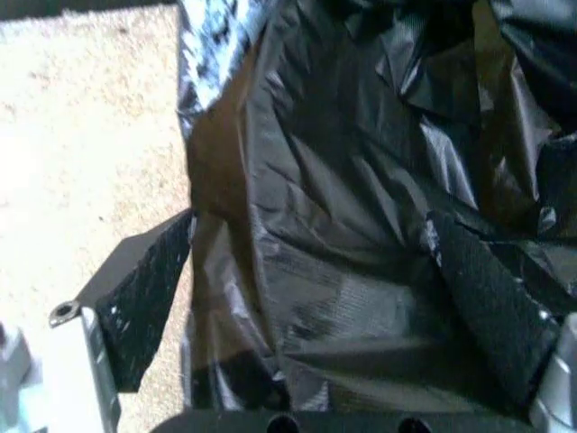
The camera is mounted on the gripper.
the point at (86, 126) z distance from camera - 38.5 cm
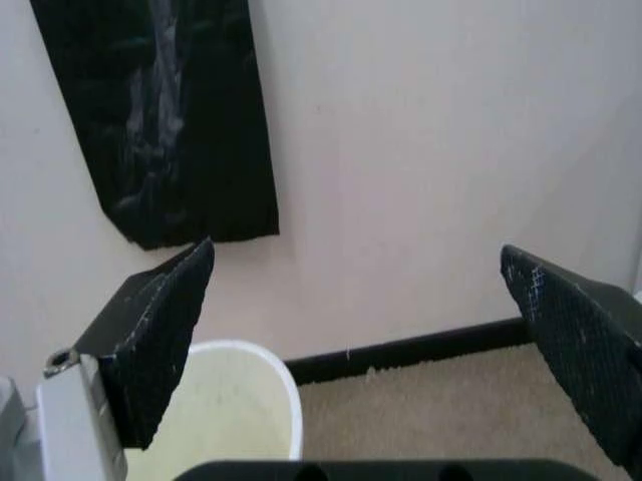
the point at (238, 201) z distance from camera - 55.0 cm
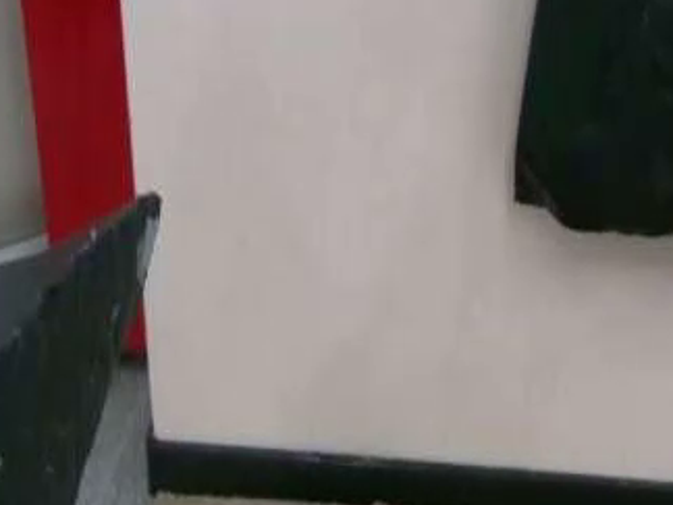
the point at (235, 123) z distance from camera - 66.2 cm
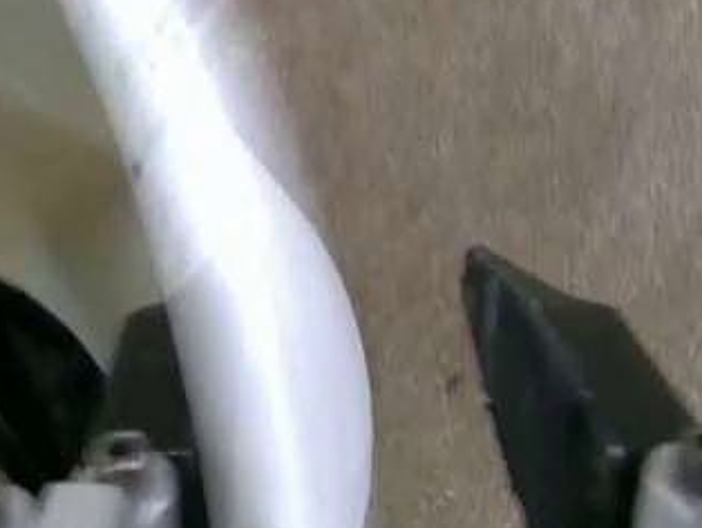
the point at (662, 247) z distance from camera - 31.4 cm
